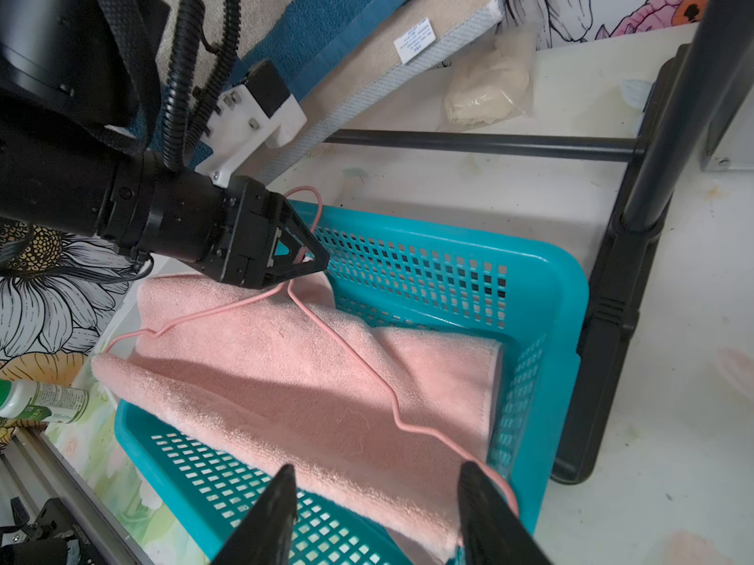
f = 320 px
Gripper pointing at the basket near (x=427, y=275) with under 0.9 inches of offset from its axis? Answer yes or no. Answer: no
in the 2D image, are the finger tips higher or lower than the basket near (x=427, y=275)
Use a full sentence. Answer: In the 2D image, the finger tips appear lower than the basket near (x=427, y=275).
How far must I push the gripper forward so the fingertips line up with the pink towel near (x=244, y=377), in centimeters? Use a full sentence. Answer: For the fingertips to be even with the pink towel near (x=244, y=377), the arm must advance 17.7 centimeters.
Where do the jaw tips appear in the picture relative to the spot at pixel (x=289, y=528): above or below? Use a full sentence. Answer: The jaw tips appear above the spot at pixel (x=289, y=528) in the picture.
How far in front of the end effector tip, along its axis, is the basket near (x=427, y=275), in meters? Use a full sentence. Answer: The forward distance from the fingertips along the tool axis to the basket near (x=427, y=275) is 0.195 meters.
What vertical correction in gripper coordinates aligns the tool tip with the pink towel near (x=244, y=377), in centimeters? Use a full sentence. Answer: The TCP, moving up or down in the end effector's frame to center on the pink towel near (x=244, y=377), needs to go 11.5 centimeters down.
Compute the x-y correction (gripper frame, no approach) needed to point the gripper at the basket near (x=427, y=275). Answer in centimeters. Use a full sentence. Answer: The sideways and vertical offset from the gripper's axis to the basket near (x=427, y=275) is 4.2 centimeters right and 2.3 centimeters down.
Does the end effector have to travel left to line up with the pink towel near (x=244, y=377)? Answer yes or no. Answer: yes
